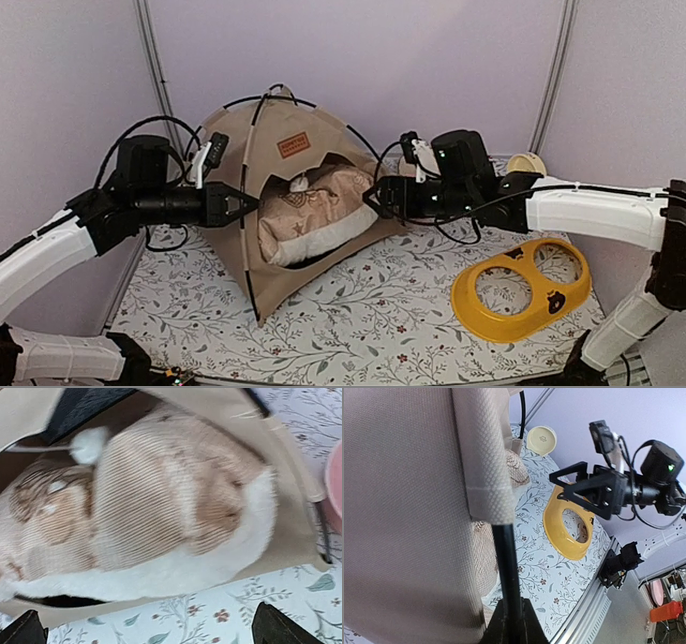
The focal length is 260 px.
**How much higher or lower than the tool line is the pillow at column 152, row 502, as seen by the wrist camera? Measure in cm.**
up by 1.6

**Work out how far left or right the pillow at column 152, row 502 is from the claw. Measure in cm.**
right by 0.3

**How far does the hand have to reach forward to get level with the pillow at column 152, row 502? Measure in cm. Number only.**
7.6

